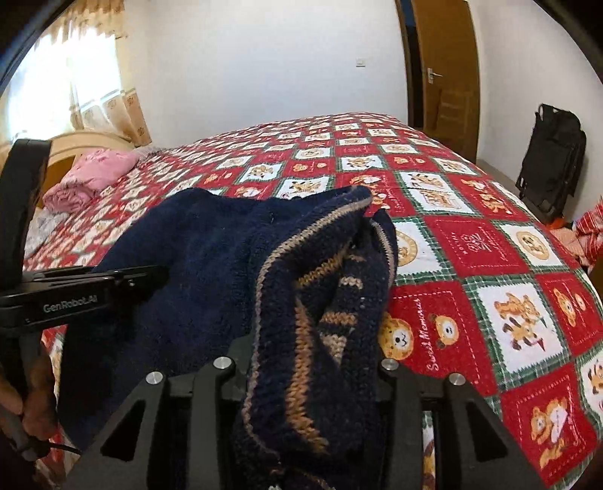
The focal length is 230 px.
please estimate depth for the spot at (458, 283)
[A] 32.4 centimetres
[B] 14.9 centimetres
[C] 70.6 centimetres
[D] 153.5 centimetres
[B] 14.9 centimetres

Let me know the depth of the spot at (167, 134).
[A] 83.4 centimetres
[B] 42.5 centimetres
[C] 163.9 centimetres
[C] 163.9 centimetres

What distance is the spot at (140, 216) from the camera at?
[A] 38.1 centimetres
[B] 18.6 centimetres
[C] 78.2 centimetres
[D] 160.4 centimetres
[A] 38.1 centimetres

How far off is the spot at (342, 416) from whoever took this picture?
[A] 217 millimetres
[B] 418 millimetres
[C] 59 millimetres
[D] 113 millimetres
[C] 59 millimetres

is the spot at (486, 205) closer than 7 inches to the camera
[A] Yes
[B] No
[B] No

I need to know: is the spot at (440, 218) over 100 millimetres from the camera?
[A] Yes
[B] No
[A] Yes

